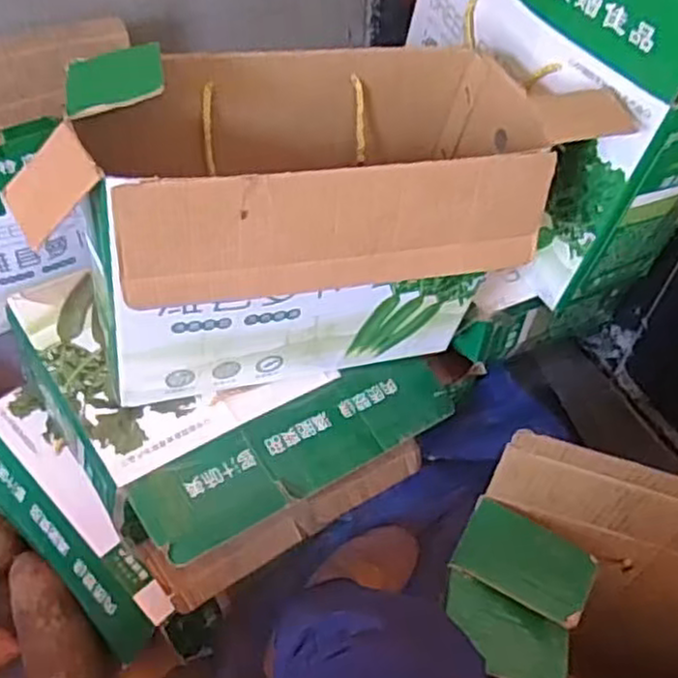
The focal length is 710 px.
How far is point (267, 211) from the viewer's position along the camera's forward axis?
1.662 ft

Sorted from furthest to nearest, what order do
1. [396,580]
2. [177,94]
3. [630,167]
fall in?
[396,580] → [630,167] → [177,94]

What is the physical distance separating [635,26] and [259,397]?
1.443 feet

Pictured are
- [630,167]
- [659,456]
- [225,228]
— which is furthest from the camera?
[659,456]

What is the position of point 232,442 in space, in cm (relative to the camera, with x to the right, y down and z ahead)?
(-10.1, 9.8, 66.1)

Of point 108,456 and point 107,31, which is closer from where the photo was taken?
point 108,456

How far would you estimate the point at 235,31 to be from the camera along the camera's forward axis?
1.10 m

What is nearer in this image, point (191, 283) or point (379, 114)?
point (191, 283)

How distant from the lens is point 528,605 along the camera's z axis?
0.49m

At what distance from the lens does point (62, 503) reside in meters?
0.75

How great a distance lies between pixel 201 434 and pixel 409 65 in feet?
1.24

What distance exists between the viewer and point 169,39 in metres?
1.06

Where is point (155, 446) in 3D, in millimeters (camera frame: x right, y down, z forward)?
(-171, 100, 643)

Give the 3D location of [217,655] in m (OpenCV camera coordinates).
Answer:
(-0.136, 0.353, 0.759)

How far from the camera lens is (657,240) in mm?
774

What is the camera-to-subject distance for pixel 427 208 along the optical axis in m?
0.56

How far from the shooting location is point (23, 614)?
0.73 meters

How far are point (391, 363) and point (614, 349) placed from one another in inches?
16.10

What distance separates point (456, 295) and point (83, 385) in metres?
0.37

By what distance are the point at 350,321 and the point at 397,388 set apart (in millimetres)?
114

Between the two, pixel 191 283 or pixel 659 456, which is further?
pixel 659 456

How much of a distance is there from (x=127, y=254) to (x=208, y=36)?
2.355ft

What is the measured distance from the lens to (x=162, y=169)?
612 mm
